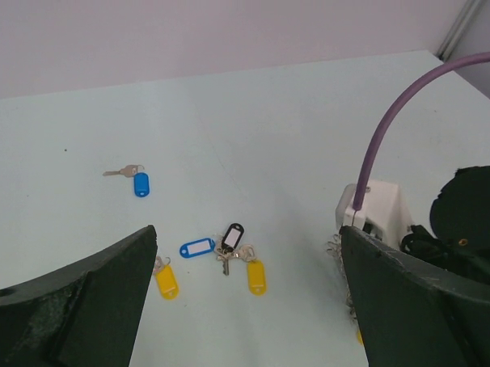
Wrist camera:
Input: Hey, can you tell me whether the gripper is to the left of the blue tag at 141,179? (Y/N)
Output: N
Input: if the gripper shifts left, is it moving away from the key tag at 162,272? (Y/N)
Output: N
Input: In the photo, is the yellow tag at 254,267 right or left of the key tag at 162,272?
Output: right
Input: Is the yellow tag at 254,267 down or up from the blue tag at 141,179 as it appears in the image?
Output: down
